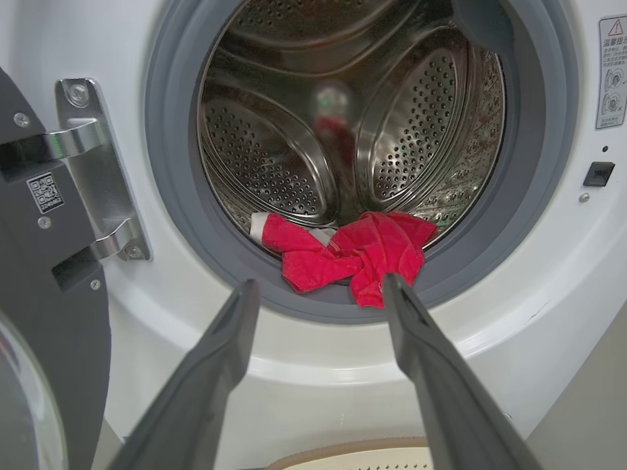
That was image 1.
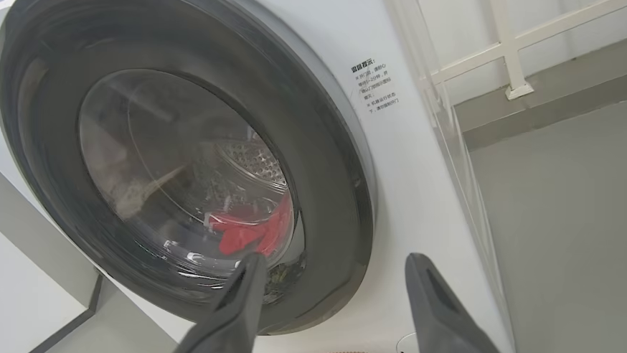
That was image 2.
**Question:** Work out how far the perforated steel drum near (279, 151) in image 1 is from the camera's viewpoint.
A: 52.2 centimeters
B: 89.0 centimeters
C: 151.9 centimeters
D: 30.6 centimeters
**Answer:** A: 52.2 centimeters

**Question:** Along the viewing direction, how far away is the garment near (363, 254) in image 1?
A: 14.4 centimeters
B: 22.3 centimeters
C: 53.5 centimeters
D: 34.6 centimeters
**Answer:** D: 34.6 centimeters

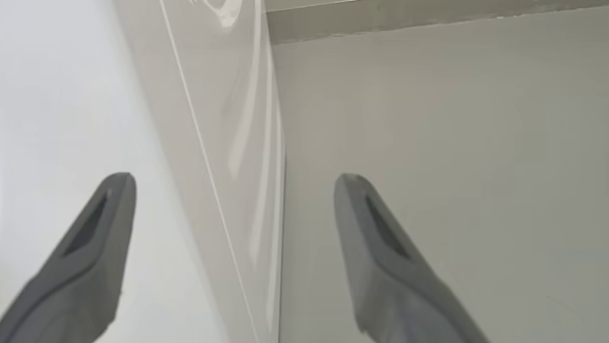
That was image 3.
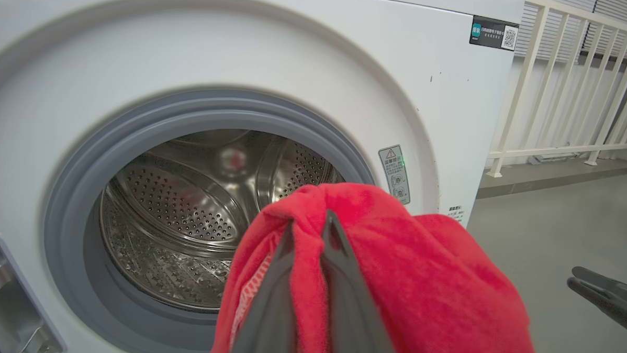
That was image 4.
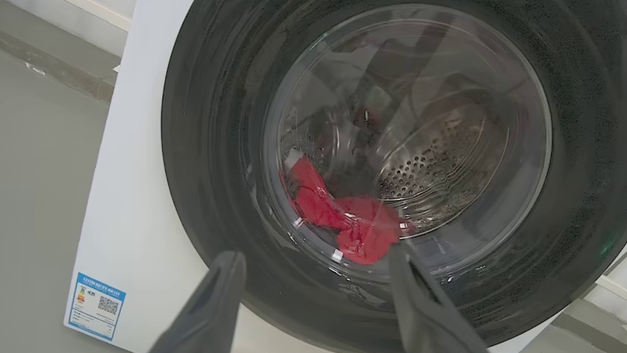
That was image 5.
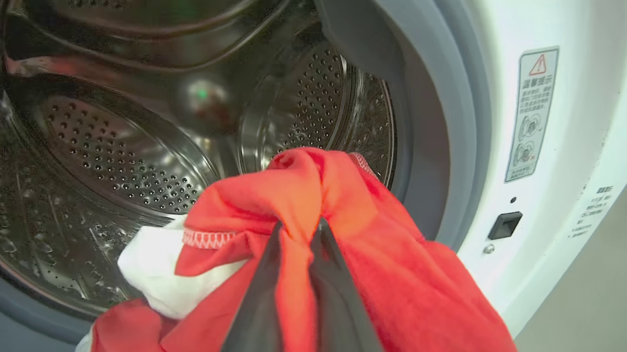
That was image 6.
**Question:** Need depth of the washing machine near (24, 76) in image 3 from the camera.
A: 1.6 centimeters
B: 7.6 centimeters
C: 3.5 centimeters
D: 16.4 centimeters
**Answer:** D: 16.4 centimeters

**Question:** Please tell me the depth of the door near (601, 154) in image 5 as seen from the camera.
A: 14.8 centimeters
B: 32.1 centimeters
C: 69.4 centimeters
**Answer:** B: 32.1 centimeters

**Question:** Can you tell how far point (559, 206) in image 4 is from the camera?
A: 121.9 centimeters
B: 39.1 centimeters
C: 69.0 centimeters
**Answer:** A: 121.9 centimeters

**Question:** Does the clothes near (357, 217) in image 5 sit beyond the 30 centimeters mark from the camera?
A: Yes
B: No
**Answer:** A: Yes

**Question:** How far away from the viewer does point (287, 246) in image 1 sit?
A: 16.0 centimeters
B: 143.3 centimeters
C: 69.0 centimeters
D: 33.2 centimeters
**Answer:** D: 33.2 centimeters

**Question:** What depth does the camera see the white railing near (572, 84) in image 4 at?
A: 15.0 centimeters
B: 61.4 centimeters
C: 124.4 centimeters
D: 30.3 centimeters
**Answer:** C: 124.4 centimeters

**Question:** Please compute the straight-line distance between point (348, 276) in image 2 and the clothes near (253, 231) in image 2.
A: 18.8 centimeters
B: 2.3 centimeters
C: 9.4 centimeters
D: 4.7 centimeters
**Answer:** A: 18.8 centimeters

